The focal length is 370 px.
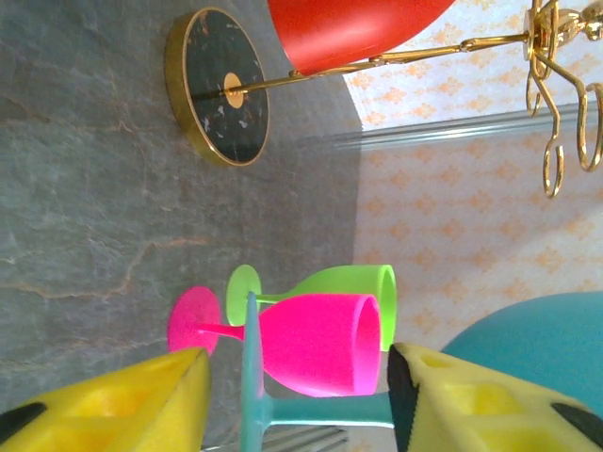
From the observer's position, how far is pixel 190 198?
34.8 cm

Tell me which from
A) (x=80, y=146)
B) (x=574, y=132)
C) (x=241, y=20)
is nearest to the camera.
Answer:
(x=80, y=146)

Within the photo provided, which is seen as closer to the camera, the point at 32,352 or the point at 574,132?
the point at 32,352

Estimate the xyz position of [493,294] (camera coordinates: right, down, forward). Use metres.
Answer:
(0.422, 0.145, 0.792)

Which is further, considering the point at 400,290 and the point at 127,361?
the point at 400,290

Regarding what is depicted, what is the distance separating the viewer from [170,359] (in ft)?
0.27

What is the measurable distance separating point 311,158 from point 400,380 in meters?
0.58

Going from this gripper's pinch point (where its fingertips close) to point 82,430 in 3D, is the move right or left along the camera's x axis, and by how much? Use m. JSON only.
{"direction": "left", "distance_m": 0.036}

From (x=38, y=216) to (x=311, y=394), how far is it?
213 millimetres

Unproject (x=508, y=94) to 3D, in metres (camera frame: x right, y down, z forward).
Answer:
(0.478, -0.299, 0.831)

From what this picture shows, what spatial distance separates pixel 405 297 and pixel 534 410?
837mm

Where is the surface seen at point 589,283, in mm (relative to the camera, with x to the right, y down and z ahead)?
(584, 114, 733)

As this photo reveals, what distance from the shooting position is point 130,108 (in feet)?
0.94

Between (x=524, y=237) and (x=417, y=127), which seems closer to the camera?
(x=524, y=237)

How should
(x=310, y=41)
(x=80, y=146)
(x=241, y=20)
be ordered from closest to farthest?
(x=310, y=41) → (x=80, y=146) → (x=241, y=20)

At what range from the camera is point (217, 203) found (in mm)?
385

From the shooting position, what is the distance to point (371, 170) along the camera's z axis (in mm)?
1005

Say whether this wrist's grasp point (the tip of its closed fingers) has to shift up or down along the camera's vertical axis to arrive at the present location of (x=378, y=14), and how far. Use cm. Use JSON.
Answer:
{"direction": "up", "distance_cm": 14.6}

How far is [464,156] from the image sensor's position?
3.021ft

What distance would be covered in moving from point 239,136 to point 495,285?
673 millimetres

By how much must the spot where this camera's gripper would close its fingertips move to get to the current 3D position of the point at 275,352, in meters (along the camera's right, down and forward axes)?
(-0.017, 0.058, 0.179)

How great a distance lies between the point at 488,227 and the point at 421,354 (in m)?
0.86

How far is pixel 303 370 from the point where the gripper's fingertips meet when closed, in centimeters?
17.6

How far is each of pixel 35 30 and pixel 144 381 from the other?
0.25 m

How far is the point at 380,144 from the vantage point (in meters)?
1.01

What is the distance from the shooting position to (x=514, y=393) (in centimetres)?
6.5

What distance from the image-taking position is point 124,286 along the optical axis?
277mm
